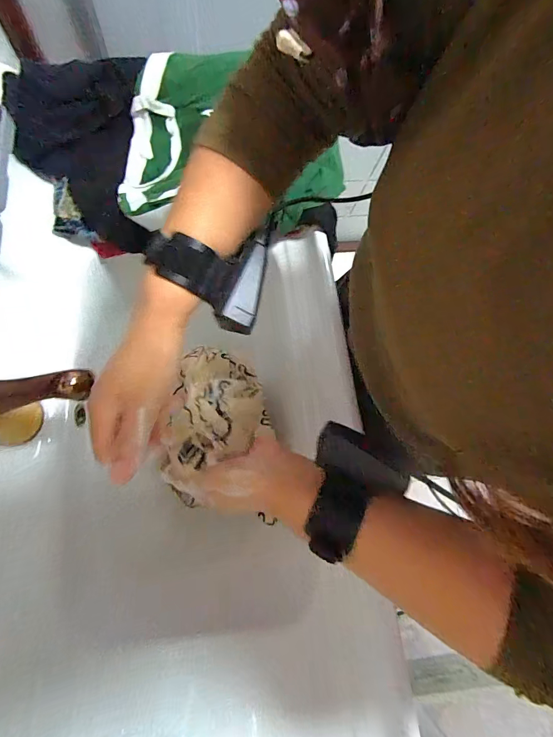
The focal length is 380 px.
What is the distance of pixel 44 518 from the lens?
449 mm

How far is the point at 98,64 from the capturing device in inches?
18.65

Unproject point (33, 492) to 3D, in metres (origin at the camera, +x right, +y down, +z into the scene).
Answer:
(-0.299, 0.146, 0.447)

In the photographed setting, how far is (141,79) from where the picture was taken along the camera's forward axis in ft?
1.63

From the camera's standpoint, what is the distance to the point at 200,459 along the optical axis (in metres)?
0.34

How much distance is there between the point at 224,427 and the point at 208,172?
0.705ft

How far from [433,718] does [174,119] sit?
3.528 ft

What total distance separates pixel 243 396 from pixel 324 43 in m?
0.28

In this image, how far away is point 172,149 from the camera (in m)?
0.53

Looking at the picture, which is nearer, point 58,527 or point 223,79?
point 58,527

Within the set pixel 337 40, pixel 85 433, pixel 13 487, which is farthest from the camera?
pixel 85 433

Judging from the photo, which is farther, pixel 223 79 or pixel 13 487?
pixel 223 79

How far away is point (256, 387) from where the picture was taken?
41.7cm

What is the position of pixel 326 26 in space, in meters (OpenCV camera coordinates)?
(0.026, -0.192, 0.191)

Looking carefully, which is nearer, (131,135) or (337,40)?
(337,40)

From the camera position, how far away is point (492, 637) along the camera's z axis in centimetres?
27.2

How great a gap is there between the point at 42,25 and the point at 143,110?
31.3cm

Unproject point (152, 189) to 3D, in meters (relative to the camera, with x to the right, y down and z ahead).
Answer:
(-0.189, -0.271, 0.515)

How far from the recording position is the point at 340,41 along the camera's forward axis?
0.20 m

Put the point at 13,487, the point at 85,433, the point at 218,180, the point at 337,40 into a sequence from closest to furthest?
the point at 337,40 < the point at 218,180 < the point at 13,487 < the point at 85,433

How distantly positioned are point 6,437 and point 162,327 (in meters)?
0.31

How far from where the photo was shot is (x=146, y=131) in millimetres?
522

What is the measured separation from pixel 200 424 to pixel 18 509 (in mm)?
276
